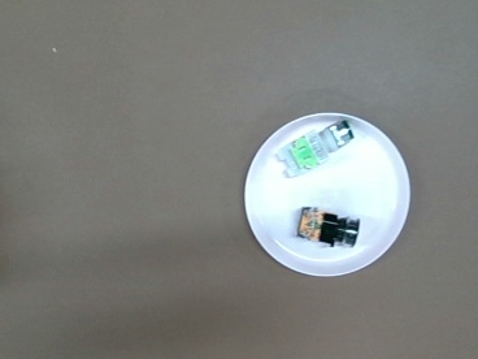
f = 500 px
Estimate the camera's range to the plate at (363, 184). Measure in cm. 57.6
Any idea how wide the plate at (363, 184) is in cm? 18.6
